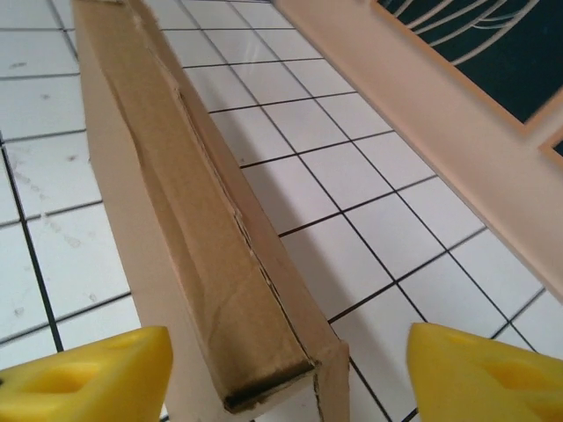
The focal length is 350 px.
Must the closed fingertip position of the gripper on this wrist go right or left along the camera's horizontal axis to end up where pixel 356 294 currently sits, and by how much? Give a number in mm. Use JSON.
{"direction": "right", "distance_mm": 74}

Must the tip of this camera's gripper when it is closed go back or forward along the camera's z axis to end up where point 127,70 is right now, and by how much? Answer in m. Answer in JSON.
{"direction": "forward", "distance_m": 0.093}

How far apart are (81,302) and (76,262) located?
0.04 m

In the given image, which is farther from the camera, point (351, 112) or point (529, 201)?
point (351, 112)

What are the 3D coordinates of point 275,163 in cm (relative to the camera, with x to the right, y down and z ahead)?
(-0.7, -6.3, 42.9)

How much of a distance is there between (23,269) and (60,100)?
213 mm

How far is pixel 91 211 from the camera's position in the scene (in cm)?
32.0

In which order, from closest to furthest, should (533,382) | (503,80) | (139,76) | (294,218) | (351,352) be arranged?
1. (533,382)
2. (139,76)
3. (351,352)
4. (294,218)
5. (503,80)

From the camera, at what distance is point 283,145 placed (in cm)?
45.5

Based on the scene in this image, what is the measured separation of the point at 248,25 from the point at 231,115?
0.27 m

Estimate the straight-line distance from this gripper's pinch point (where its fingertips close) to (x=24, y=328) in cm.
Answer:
24.9

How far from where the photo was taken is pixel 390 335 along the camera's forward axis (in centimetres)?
33.3

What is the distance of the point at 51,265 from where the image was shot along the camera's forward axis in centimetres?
28.0

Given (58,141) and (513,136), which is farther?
(513,136)

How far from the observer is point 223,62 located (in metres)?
0.53

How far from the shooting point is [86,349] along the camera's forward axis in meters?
0.07

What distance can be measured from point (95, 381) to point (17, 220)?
30.1 cm

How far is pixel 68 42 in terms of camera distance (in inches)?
17.79

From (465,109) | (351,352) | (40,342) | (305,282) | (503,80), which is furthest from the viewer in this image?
(465,109)

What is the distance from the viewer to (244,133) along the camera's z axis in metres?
0.45

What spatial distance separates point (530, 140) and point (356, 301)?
0.32m

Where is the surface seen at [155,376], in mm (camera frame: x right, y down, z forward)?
(-31, 39, 84)

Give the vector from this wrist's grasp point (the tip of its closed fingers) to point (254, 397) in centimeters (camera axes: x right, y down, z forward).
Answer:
(-1.1, 2.5, 1.8)

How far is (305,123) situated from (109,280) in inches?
13.07

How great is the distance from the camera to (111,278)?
0.947 feet

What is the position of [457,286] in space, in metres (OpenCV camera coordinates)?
(0.203, 0.082, 0.396)

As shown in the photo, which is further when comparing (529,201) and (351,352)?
(529,201)
